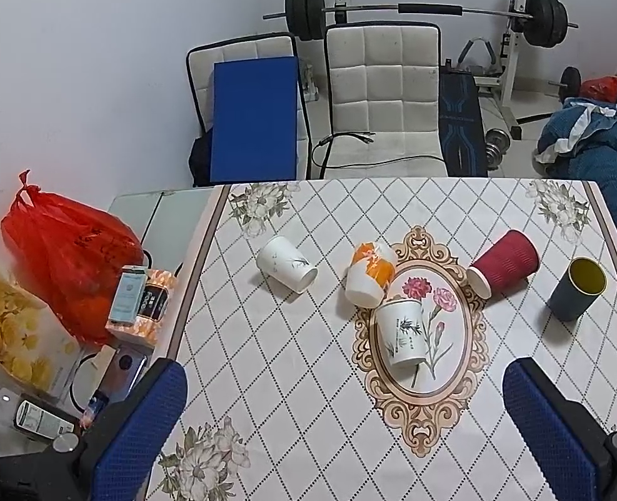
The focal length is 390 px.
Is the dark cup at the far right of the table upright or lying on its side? Upright
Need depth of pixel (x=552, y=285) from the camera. 22.6 inches from the camera.
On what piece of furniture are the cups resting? Table
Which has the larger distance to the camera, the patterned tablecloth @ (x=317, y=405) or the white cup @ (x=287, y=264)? The white cup sits farther back.
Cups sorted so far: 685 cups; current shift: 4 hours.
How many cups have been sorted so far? So far, 685 cups have been sorted.
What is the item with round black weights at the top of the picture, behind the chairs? A barbell
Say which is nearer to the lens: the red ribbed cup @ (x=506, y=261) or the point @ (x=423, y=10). The red ribbed cup is closer.
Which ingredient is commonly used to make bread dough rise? Yeast
